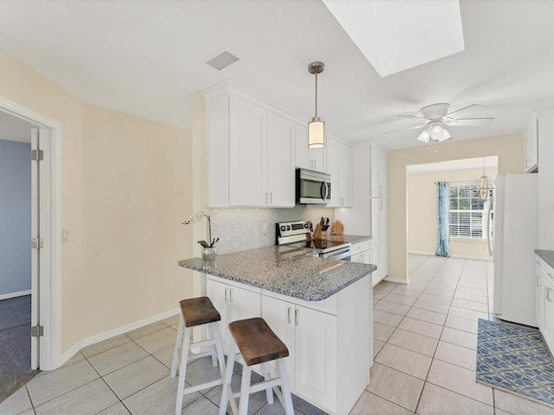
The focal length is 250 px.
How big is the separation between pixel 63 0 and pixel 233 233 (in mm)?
2015

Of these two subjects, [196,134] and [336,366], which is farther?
[196,134]

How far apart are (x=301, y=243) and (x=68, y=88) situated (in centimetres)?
293

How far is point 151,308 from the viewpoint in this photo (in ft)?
10.1

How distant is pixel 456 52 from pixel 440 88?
23.2 inches

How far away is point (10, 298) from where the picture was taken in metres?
3.81

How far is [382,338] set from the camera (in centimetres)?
270

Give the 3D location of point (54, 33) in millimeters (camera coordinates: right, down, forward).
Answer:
(-1383, -1078, 1534)

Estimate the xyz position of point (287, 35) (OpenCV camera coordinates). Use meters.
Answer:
(0.06, -1.08, 1.58)

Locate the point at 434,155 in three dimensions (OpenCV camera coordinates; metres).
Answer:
(2.74, -0.91, 4.43)

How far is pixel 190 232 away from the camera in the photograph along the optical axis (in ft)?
11.5

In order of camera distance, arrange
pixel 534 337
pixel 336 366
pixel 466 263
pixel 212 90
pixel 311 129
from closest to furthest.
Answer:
1. pixel 336 366
2. pixel 311 129
3. pixel 212 90
4. pixel 534 337
5. pixel 466 263

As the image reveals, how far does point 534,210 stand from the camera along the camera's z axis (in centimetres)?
295

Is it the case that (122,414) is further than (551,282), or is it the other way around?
(551,282)

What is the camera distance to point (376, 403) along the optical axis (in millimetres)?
1794

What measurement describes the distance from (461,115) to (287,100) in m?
2.08

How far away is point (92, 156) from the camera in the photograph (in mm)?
2595

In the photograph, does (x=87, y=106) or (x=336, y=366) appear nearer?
(x=336, y=366)

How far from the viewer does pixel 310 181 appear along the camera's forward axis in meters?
3.18

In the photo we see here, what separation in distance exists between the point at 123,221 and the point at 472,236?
8.34 metres

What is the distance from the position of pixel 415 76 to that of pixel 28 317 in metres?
5.14

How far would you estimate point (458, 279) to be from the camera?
501 cm

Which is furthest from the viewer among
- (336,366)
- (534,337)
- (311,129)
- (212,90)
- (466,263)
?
(466,263)
